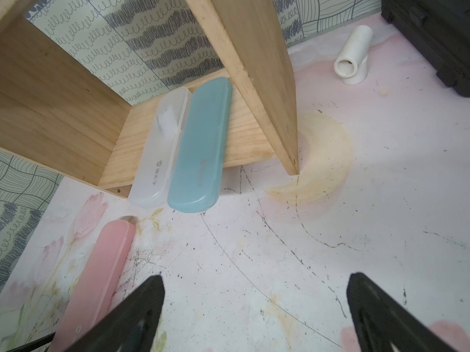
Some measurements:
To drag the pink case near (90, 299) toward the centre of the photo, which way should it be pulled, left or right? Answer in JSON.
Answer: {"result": "right"}
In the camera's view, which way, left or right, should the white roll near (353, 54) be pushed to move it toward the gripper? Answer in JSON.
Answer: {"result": "left"}
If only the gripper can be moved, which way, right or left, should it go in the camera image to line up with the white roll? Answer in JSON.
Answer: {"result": "right"}
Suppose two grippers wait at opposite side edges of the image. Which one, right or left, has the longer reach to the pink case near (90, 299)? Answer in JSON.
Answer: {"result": "right"}
